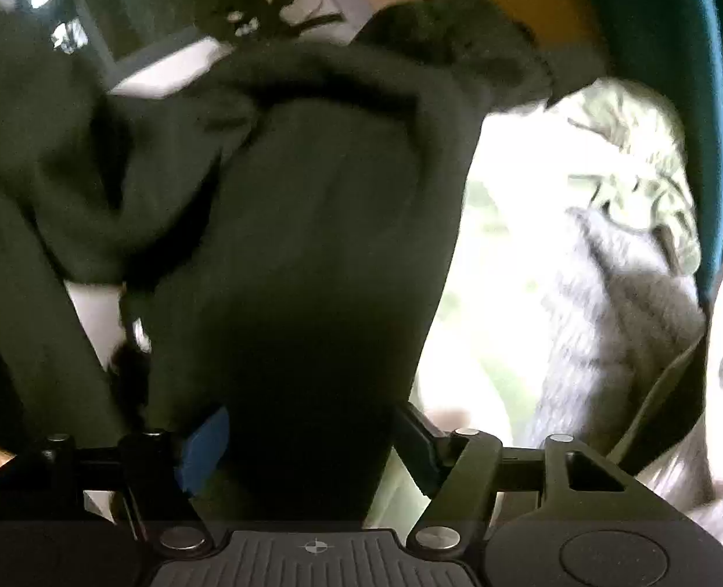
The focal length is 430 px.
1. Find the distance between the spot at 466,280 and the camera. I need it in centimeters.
about 18.8 cm
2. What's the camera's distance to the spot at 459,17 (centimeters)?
about 27.9 cm
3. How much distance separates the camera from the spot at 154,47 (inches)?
about 50.1 in
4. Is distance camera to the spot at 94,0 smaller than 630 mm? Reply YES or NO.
NO
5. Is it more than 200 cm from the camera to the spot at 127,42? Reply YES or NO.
NO
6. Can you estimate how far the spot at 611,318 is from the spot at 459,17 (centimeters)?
about 24.0 cm
